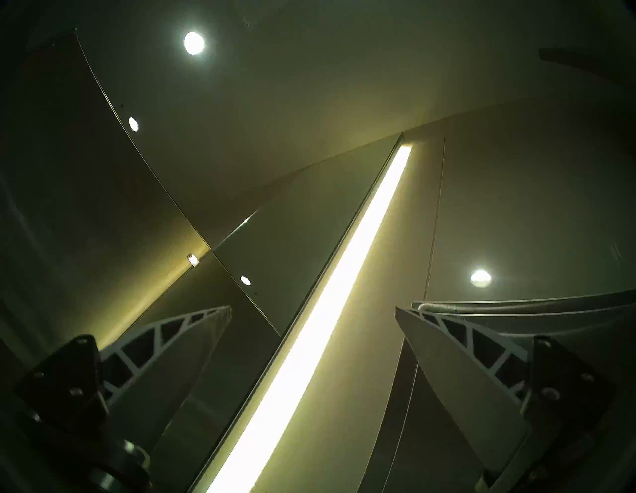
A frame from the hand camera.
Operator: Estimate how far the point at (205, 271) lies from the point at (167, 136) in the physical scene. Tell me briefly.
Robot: Estimated: 84.0 in.
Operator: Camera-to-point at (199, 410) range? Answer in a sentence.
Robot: That's 11.9 in.
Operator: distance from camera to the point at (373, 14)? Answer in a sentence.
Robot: Its depth is about 39.6 in.
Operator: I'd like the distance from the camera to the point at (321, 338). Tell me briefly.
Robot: Roughly 15.5 in.
